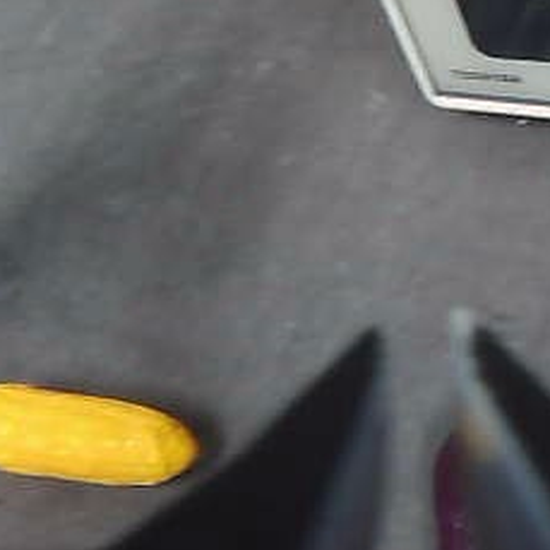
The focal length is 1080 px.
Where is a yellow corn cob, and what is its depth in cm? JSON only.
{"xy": [18, 428], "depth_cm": 54.1}
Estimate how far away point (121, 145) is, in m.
0.716
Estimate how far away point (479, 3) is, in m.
0.569
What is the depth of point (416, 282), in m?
0.581
